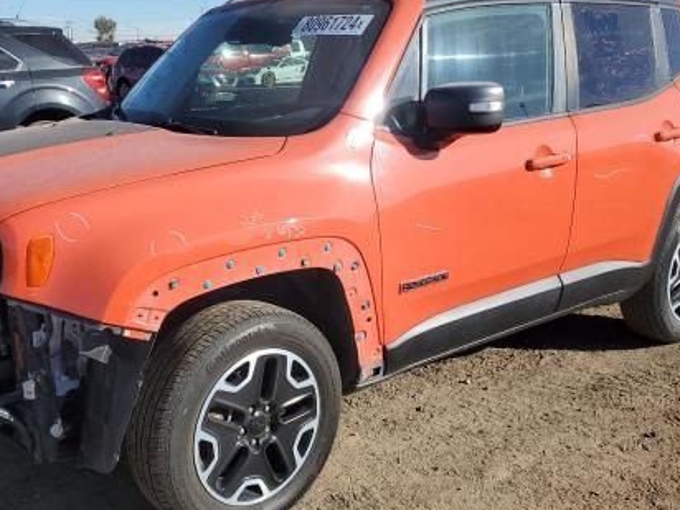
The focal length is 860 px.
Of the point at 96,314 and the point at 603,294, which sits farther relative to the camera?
the point at 603,294

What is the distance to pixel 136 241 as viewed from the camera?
263 centimetres

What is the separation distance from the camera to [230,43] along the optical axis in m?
3.97

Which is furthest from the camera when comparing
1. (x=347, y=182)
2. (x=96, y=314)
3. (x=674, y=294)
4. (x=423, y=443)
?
(x=674, y=294)

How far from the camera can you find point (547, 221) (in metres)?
3.86

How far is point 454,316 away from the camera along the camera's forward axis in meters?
3.59

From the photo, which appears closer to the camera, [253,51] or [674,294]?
[253,51]

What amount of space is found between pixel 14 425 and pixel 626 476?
2325mm

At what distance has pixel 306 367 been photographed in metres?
3.06

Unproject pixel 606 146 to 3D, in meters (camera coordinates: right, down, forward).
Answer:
(1.24, -0.51, 4.08)

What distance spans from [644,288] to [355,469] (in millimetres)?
2036

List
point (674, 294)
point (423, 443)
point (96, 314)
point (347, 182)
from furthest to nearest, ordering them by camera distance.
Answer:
point (674, 294) → point (423, 443) → point (347, 182) → point (96, 314)

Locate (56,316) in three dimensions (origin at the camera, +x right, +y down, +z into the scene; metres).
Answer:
(-0.86, 0.19, 2.58)

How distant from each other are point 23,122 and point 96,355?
7.52 m

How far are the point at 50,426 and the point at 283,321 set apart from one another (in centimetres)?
83

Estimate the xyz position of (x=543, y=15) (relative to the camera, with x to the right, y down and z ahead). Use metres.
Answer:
(0.93, -1.10, 3.99)

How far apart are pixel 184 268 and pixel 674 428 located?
7.87ft

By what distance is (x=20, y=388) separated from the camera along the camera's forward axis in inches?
110

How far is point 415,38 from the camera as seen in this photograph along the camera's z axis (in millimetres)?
3443

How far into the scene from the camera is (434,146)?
338cm

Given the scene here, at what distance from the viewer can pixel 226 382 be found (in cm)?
287

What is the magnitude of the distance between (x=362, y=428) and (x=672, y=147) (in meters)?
2.15
